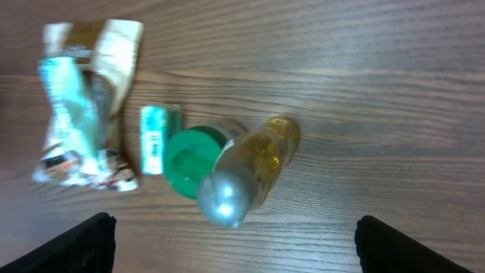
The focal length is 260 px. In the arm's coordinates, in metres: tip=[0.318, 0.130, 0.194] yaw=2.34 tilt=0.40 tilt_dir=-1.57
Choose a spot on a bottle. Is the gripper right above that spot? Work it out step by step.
Bottle: pixel (260, 158)
Going straight down, the gripper lands at: (292, 145)
Gap right in the picture ≈ -0.011 m
Gap up in the picture ≈ 0.005 m, after correcting for the viewing angle (in raw pixels, the point is below the landing spot)
Picture right, in the arm's axes = (cos(yaw), sin(yaw)) = (cos(2.34), sin(2.34)) = (-0.696, 0.718)
Picture up, in the arm's axes = (-sin(yaw), cos(yaw)) = (-0.718, -0.696)
Move = gap right × picture right + gap up × picture up = -0.011 × (-0.696, 0.718) + 0.005 × (-0.718, -0.696) = (0.004, -0.011) m
New position = tip + move = (0.318, 0.130) + (0.004, -0.011) = (0.322, 0.119) m
Length of the move = √(0.004² + (-0.011)²) = 0.012 m
Lined up (within 0.02 m)? 0.012 < 0.02, so yes
